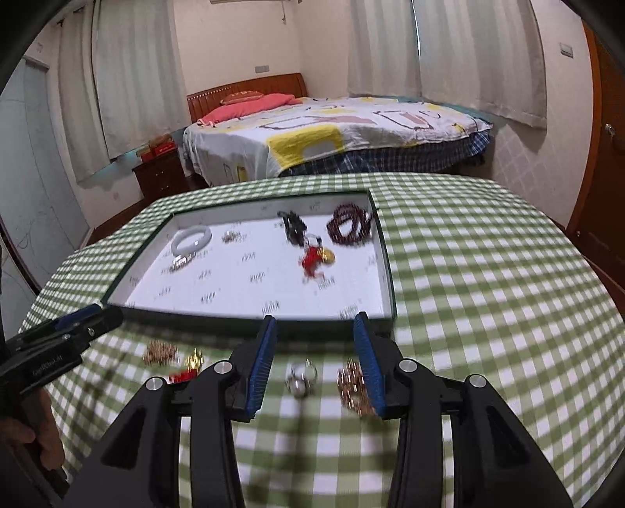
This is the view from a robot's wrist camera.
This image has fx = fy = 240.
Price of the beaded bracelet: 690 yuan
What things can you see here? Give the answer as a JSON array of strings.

["bed", "pillow", "curtains", "nightstand", "round table", "checkered tablecloth", "shallow tray", "bangle", "beaded bracelet", "charms", "door", "gripper jaws"]

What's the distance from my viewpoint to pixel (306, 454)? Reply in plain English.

I'd estimate 12.2 cm.

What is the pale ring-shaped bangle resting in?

The shallow tray with a white base.

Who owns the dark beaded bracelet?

The photo can't tell me that.

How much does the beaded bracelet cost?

690 yuan

